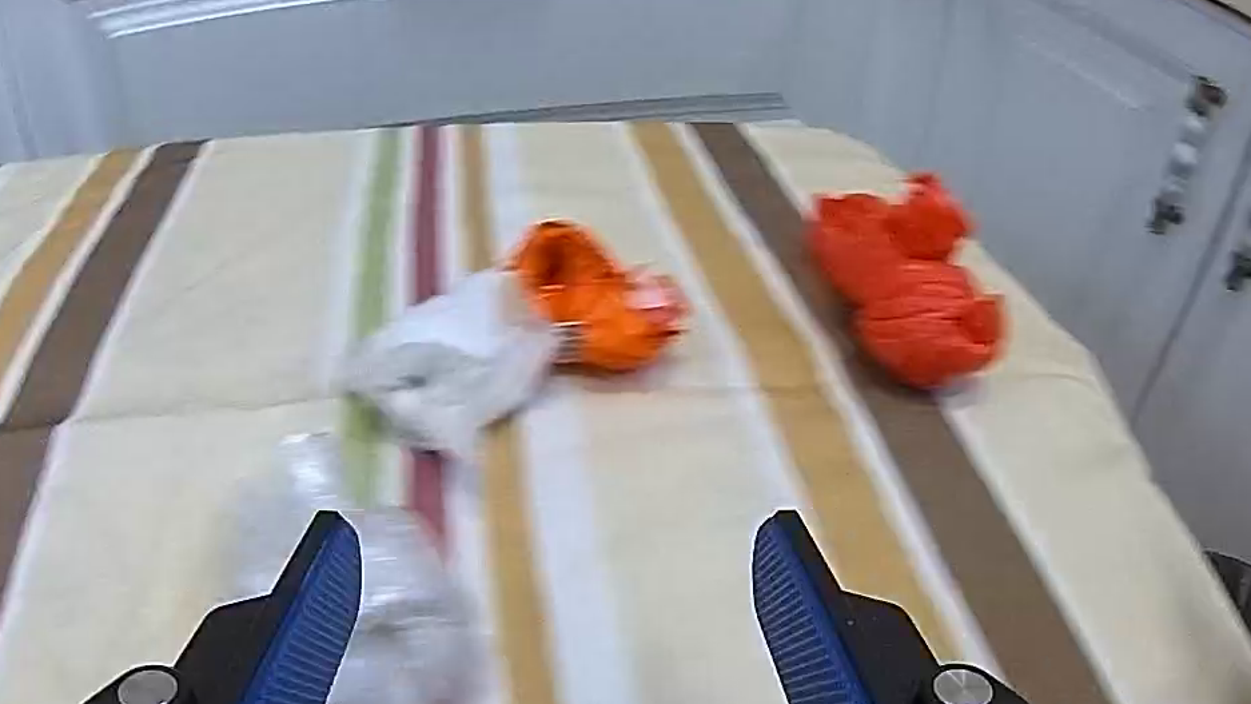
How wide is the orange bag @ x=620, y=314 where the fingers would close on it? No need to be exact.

about 32 millimeters

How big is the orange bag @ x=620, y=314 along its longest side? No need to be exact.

about 55 millimeters

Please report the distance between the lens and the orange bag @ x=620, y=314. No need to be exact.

about 246 millimeters

